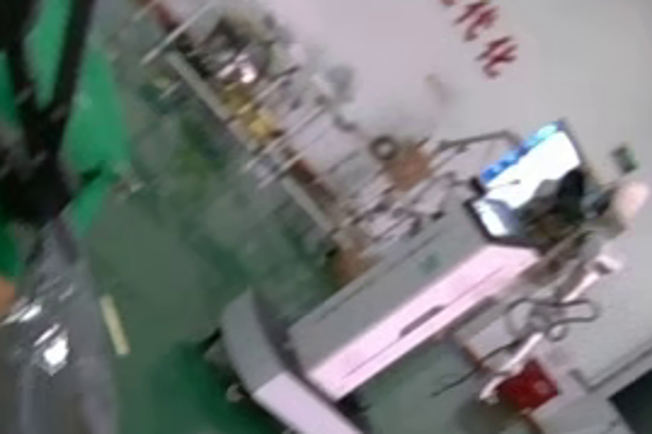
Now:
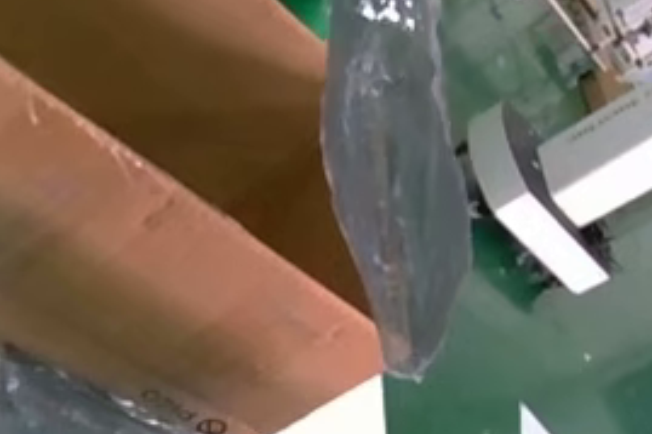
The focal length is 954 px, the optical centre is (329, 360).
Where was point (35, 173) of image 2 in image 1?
out of view
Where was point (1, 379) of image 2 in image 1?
out of view
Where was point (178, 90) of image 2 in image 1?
out of view
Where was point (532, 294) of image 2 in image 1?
out of view
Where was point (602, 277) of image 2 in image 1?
out of view
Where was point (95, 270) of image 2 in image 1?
out of view
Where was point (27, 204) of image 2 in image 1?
out of view
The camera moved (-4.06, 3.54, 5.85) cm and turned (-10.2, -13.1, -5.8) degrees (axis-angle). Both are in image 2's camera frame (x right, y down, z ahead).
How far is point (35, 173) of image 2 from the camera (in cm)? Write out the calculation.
Same point in image 1: out of view, so can't triangulate
Estimated depth: about 42.5 cm
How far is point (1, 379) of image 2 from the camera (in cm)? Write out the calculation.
Same point in image 1: out of view, so can't triangulate
Estimated depth: about 51.1 cm
